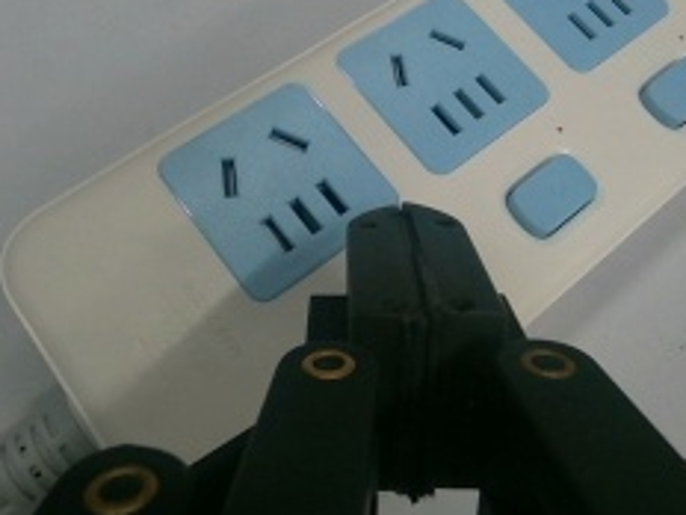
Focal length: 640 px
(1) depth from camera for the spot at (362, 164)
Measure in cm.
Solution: 12.5 cm
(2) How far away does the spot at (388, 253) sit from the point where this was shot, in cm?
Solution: 9.0 cm
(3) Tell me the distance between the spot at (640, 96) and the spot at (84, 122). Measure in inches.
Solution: 5.1 in
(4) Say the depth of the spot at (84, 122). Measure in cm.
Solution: 15.4 cm
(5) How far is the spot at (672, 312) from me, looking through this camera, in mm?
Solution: 155 mm
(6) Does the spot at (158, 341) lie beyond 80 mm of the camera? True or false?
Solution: True
